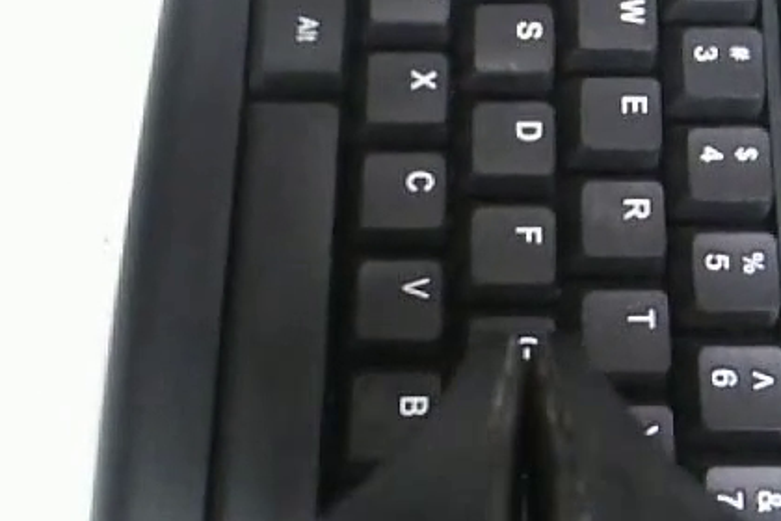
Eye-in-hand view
| fingertip distance (the keyboard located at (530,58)) | 72 mm |
